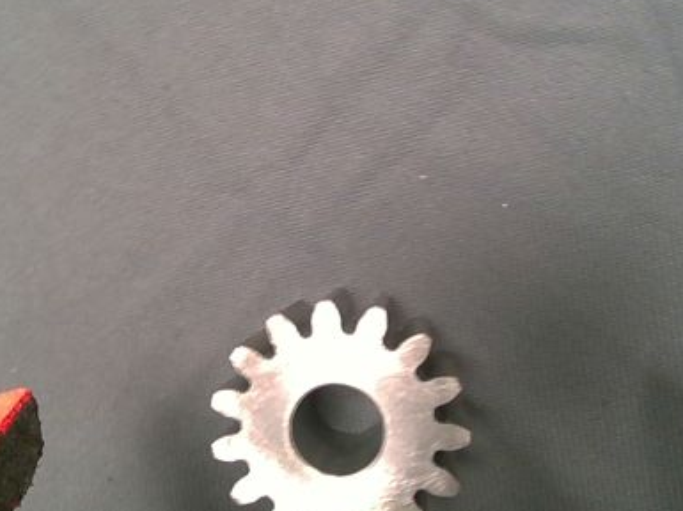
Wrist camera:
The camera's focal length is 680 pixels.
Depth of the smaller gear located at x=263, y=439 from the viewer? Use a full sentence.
In this image, the depth of the smaller gear located at x=263, y=439 is roughly 112mm.

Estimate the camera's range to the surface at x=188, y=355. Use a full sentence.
The distance between the camera and the surface at x=188, y=355 comes out to 138mm.

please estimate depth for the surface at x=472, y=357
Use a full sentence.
From where the picture was taken, the surface at x=472, y=357 is about 131mm away.

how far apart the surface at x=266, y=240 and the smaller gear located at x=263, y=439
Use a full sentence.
The segment joining the surface at x=266, y=240 and the smaller gear located at x=263, y=439 has a length of 40mm.

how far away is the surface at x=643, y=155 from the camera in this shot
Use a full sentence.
From where the picture was taken, the surface at x=643, y=155 is about 126mm away.

